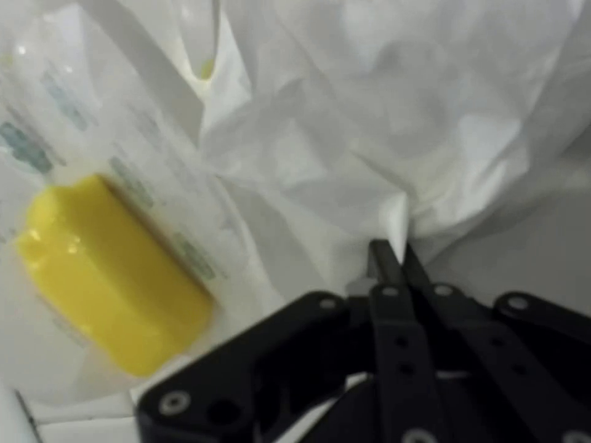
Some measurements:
Relative to the camera, pixel (114, 361) is deeper than pixel (524, 20) by 0.036 m.
Pixel (514, 248) appears at a camera distance of 0.171 m.
For pixel (356, 187) versus pixel (548, 320), closer to the camera is pixel (548, 320).
Measured point to point, pixel (114, 361) and the napkin at (402, 116) are 0.137 m apart.
The distance of pixel (116, 142) from pixel (238, 337) is about 0.095 m.
Of pixel (238, 337) and the napkin at (402, 116), the one in front from the camera's view is pixel (238, 337).
The z-distance from the camera to pixel (116, 142) is 0.165 m.
